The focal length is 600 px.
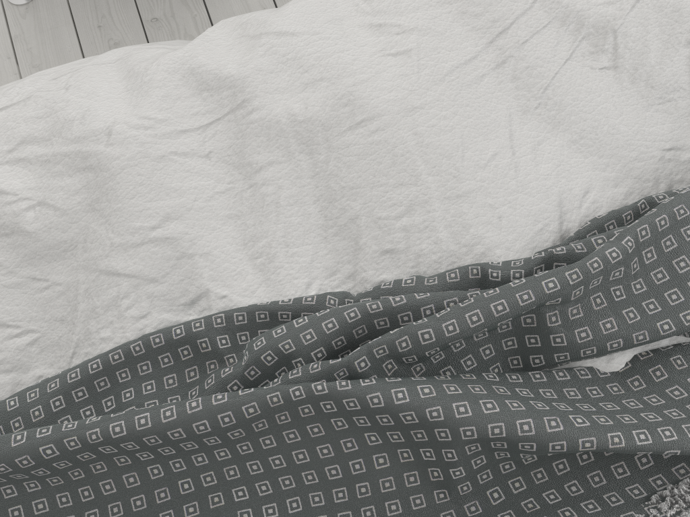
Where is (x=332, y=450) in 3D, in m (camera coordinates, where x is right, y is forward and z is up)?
(-0.01, 0.53, -0.17)

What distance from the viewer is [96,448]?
1.71 feet

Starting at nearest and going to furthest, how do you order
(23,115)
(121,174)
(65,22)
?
(121,174)
(23,115)
(65,22)

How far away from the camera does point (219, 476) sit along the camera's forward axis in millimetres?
547

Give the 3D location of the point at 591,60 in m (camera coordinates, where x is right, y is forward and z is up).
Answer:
(0.27, 0.66, 0.22)

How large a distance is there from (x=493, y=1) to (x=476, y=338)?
0.39 meters

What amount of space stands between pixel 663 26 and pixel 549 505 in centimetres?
52

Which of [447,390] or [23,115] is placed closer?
[447,390]

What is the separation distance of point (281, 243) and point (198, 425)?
0.20 meters

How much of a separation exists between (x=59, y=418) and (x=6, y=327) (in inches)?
5.4

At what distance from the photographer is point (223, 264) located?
63cm

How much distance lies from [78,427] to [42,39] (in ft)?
3.64

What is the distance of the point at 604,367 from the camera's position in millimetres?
557

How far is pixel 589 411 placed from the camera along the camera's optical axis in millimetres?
501

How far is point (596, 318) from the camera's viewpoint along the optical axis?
53 centimetres

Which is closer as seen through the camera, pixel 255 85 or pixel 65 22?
pixel 255 85

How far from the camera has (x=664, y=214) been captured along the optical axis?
54 centimetres

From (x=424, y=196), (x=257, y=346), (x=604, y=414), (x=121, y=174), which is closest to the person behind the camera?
(x=604, y=414)

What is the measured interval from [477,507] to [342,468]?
12cm

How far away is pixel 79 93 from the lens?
2.36ft

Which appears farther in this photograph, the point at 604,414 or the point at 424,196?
the point at 424,196

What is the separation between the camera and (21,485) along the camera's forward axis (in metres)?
0.55

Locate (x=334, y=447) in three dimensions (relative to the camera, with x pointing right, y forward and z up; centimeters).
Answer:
(-1, 53, -17)
